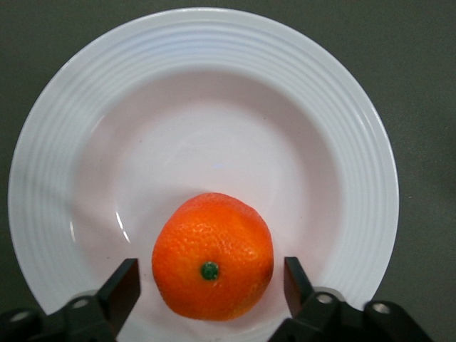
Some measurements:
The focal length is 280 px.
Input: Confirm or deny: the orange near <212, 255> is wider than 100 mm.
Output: No.
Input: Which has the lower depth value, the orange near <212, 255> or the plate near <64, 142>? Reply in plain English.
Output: From the camera's viewpoint, the closer of the orange near <212, 255> and the plate near <64, 142> is the orange.
